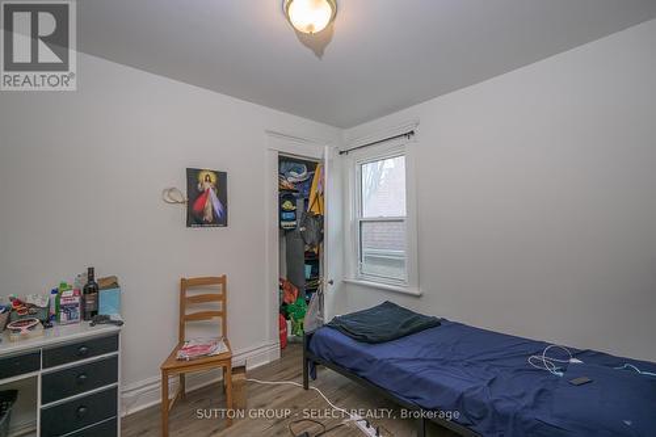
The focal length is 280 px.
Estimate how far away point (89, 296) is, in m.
1.843
